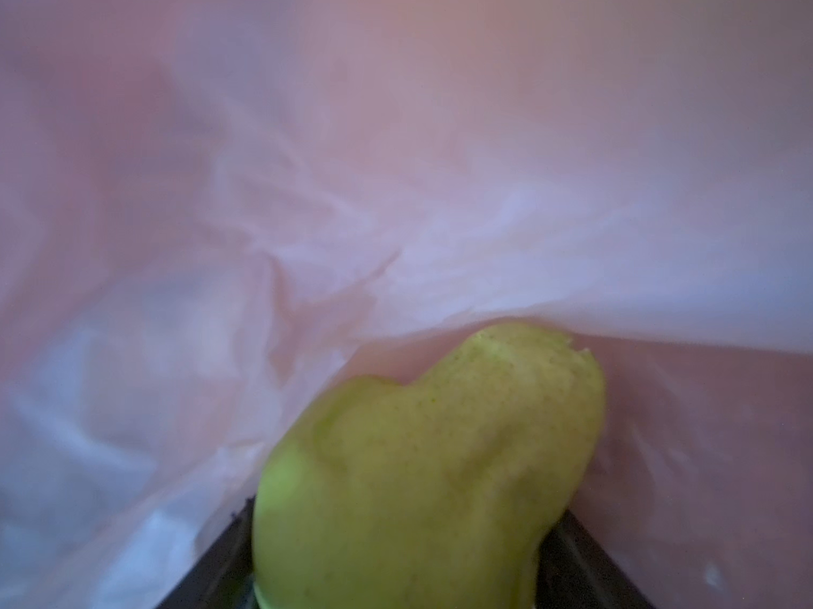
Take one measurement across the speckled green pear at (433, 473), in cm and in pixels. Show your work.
True size: about 6.5 cm
Edges: (262, 473), (583, 473)
Size in pixels = 583 - 262 = 321 px
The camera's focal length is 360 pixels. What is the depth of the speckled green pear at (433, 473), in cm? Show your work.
Depth = focal length * true size / size in pixels = 360 * 6.5 / 321 = 7.3 cm
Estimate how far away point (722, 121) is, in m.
0.094
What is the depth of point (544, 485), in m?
0.070
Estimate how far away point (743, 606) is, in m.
0.073
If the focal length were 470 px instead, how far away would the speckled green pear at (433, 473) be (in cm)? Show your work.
Depth = focal length * true size / size in pixels = 470 * 6.5 / 321 = 9.5 cm
